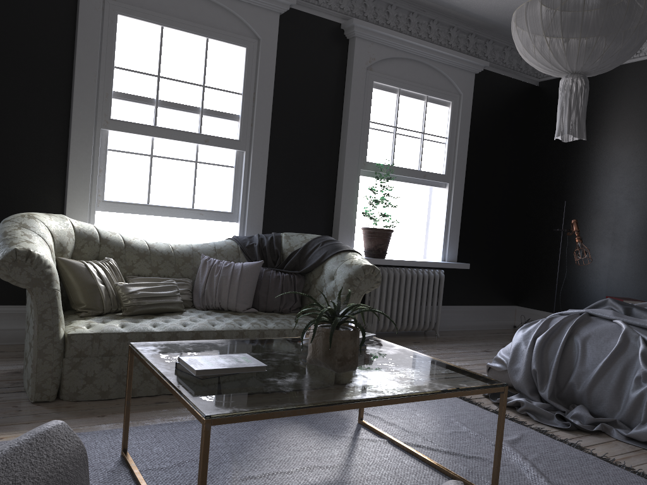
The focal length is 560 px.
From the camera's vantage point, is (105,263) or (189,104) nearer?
(105,263)

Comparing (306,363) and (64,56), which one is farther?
(64,56)

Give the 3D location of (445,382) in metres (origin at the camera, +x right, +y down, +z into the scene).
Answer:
(0.54, 0.57, 2.49)

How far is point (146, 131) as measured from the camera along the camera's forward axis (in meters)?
5.08

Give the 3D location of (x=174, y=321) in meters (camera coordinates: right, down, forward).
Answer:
(-1.06, 0.48, 3.97)

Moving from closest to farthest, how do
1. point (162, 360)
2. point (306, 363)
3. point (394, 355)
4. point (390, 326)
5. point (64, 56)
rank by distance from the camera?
1. point (162, 360)
2. point (306, 363)
3. point (394, 355)
4. point (64, 56)
5. point (390, 326)

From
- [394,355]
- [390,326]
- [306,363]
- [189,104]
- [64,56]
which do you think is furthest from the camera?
[390,326]

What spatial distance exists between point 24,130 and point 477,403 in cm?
425

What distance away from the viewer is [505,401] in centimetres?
257

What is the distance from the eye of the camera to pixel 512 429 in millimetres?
3629

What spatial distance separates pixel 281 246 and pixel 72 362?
7.06ft

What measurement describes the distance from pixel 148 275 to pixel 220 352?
2.13 metres

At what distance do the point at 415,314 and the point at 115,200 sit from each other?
3.56 metres

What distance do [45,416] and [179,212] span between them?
8.34 feet

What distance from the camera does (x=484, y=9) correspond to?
21.5 ft

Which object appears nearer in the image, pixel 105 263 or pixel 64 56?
pixel 105 263

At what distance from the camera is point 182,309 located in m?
4.36

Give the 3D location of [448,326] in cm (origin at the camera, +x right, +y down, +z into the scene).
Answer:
(164, 96, 734)

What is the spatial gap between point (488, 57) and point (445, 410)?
5.14 meters

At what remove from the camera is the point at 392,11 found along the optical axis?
6.41m

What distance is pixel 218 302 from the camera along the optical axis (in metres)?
4.57

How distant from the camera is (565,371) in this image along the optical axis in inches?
164

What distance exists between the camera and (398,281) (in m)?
6.39
